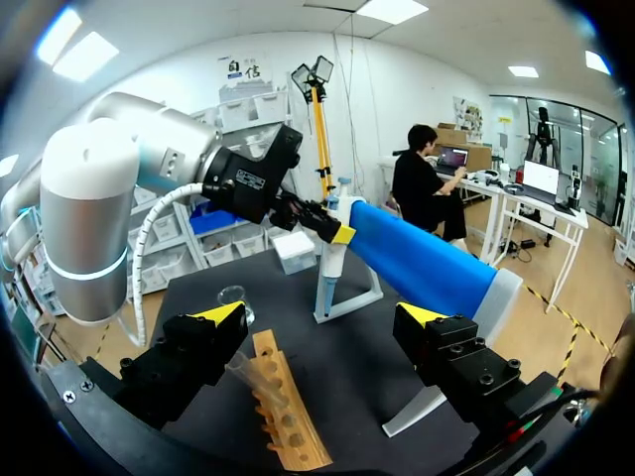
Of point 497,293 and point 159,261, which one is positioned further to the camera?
point 159,261

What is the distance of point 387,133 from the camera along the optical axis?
8.504ft

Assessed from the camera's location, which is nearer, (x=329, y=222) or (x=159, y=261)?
(x=329, y=222)

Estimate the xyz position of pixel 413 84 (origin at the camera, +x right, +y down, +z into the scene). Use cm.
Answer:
(142.3, -228.6, 244.4)

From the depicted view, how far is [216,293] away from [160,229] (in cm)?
159.1

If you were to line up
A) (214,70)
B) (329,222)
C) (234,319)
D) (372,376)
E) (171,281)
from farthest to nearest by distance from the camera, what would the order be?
1. (214,70)
2. (171,281)
3. (372,376)
4. (329,222)
5. (234,319)

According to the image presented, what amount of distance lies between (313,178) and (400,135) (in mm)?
1502

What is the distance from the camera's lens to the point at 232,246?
1943mm

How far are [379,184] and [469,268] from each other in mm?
2858

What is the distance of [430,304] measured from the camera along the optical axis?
0.16m

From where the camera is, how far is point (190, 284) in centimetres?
60.4

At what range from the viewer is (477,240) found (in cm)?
188.4

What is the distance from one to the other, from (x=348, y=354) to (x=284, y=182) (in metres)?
2.16

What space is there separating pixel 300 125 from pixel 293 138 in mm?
2216

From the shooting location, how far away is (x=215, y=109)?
1.45 meters

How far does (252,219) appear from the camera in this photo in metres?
0.22

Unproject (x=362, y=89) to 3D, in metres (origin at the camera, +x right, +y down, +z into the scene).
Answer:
(0.531, -1.847, 2.243)

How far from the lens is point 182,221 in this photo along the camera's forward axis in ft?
5.17

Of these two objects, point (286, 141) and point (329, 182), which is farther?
point (329, 182)

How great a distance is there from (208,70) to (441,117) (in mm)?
3567

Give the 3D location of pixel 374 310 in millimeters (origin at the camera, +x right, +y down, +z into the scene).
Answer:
(116, 175, 429)

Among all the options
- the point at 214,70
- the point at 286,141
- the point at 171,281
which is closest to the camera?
the point at 286,141

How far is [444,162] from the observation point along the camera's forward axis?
1786 millimetres
